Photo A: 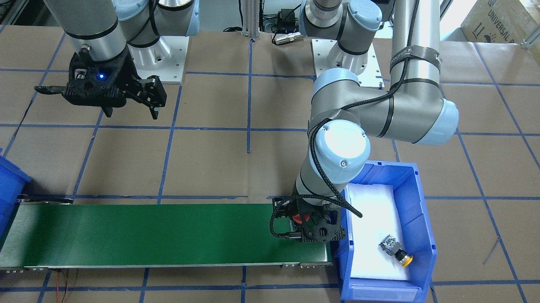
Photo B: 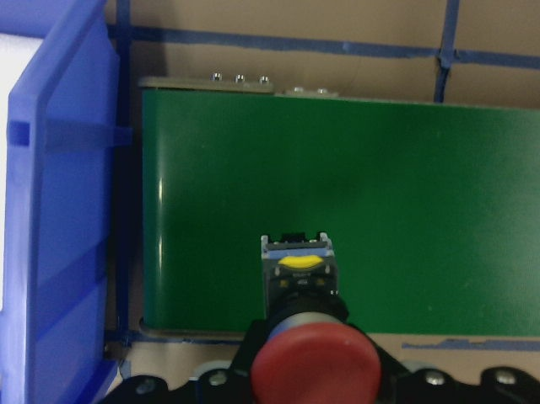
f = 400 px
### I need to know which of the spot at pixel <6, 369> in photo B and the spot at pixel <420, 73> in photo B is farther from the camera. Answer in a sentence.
The more distant is the spot at pixel <420, 73> in photo B.

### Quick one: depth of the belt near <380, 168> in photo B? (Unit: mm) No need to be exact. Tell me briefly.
250 millimeters from the camera.

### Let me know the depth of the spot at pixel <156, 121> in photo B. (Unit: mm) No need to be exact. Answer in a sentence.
That's 241 millimeters.

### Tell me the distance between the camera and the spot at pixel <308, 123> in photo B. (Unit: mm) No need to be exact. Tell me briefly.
Estimated at 244 millimeters.

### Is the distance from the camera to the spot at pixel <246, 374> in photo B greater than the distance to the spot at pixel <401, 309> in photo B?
no

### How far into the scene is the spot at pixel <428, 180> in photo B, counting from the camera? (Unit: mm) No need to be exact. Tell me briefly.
Maybe 252 millimeters.

